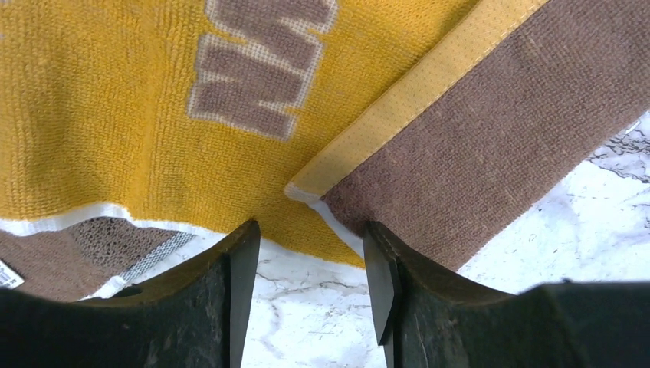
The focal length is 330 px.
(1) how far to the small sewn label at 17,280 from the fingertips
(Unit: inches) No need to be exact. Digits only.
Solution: 6
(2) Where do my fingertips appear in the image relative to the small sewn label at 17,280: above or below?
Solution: above
